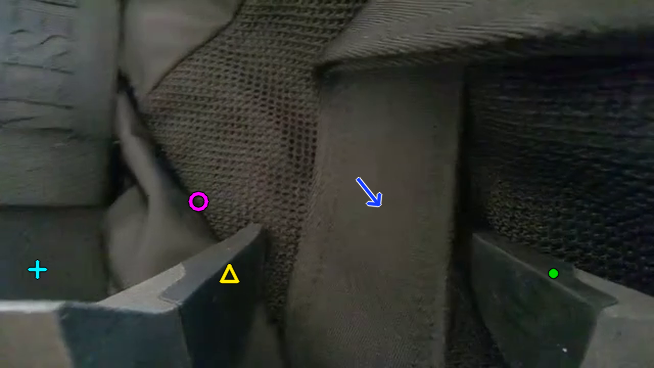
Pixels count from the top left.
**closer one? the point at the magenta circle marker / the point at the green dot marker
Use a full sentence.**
The point at the magenta circle marker and the point at the green dot marker differ in depth, and the closer of them is the point at the green dot marker.

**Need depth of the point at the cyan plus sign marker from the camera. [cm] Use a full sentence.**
The distance between the lens and the point at the cyan plus sign marker is 12.4 cm.

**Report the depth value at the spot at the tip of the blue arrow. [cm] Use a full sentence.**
In camera coordinates, the spot at the tip of the blue arrow has a depth of 10.2 cm.

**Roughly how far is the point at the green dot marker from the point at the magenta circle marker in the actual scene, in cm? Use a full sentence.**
In the real scene, the point at the green dot marker and the point at the magenta circle marker are separated by 11.0 cm, point to point.

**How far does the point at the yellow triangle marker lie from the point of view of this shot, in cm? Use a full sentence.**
From the look of it, the point at the yellow triangle marker is 8.1 cm from the camera.

